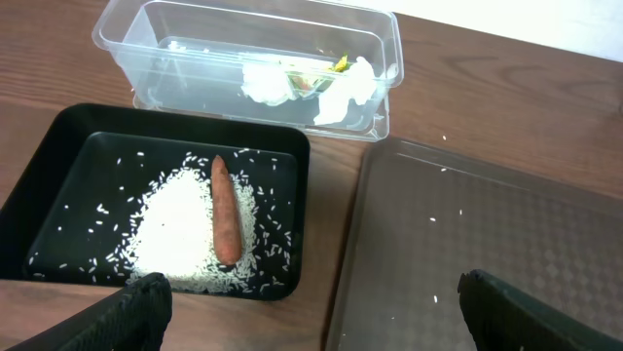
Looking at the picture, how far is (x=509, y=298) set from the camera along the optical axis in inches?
2.91

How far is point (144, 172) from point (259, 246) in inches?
6.10

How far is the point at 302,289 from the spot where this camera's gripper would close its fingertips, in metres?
0.236

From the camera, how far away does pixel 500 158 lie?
1.418ft

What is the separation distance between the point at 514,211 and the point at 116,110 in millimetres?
481

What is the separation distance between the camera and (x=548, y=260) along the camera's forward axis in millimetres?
362

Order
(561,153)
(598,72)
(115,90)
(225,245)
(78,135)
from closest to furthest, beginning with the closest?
1. (225,245)
2. (78,135)
3. (115,90)
4. (561,153)
5. (598,72)

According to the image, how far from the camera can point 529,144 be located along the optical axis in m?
0.451

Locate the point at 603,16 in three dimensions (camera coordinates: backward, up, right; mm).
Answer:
(-517, 262, 475)

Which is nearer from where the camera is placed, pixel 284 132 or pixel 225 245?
pixel 225 245

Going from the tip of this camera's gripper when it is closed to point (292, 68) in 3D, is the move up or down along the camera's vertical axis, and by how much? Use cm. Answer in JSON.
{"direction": "up", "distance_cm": 14.2}

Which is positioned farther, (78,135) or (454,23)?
(454,23)

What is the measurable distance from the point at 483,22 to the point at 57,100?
66.6cm

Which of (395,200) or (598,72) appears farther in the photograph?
(598,72)

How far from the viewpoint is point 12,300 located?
0.281 metres

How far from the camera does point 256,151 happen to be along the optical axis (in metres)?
0.383

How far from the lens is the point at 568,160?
0.446 meters

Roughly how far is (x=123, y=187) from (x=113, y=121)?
0.261 feet

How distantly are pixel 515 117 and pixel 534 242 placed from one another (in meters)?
0.201

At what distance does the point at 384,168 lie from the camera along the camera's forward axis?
39.5 centimetres

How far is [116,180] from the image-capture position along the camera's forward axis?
0.342m

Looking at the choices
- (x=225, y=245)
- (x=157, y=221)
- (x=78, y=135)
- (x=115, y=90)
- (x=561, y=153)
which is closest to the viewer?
(x=225, y=245)

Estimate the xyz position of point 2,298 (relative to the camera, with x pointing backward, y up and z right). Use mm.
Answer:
(-281, -110, -279)

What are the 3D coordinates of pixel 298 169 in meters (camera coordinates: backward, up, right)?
(-0.378, 0.008, -0.019)

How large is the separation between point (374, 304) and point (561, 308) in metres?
0.208

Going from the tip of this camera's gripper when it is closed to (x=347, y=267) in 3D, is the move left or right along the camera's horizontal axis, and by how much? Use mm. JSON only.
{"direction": "right", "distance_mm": 35}

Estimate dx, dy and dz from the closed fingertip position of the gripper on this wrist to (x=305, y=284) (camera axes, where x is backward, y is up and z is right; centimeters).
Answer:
(-22.5, -7.6, -0.8)
